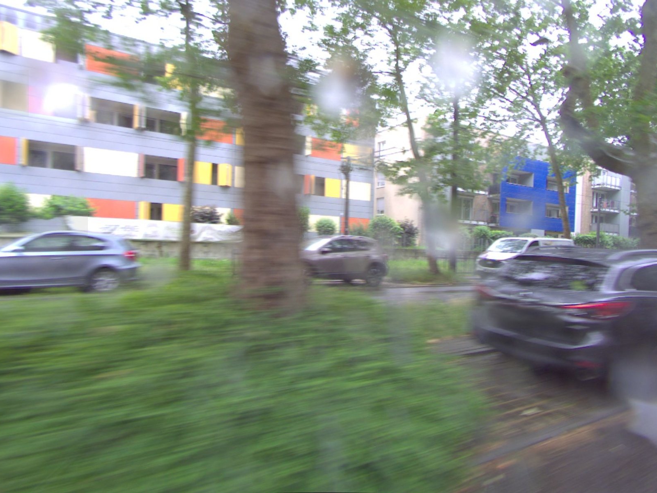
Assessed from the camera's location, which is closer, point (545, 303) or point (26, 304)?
point (545, 303)

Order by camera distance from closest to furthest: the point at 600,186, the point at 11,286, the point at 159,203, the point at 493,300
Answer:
1. the point at 493,300
2. the point at 11,286
3. the point at 159,203
4. the point at 600,186

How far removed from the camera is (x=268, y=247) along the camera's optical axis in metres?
3.89

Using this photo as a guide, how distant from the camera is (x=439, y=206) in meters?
35.3

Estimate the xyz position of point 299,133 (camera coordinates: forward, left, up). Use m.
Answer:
(3.87, 0.28, 1.04)

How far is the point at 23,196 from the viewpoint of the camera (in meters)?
19.2

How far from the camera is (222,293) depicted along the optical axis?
385cm

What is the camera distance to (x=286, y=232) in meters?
3.91

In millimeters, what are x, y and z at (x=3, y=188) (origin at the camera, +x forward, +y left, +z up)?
(18507, 14920, 2558)

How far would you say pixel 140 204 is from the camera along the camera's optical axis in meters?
24.2

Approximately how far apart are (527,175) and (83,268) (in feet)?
139

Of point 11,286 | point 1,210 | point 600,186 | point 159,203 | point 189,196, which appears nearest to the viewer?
point 11,286

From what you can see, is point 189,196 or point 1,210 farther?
point 1,210

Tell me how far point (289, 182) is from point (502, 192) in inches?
1562

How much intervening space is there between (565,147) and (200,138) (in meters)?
8.05

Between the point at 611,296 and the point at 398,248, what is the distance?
987 inches

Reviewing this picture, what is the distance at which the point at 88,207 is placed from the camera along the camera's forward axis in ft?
64.2

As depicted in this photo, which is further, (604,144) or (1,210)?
(1,210)

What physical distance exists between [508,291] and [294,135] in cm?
279

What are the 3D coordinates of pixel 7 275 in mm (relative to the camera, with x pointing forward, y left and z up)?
(8793, 7007, -599)

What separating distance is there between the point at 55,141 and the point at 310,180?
15.8m

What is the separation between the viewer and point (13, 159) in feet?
69.8

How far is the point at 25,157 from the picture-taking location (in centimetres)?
2283
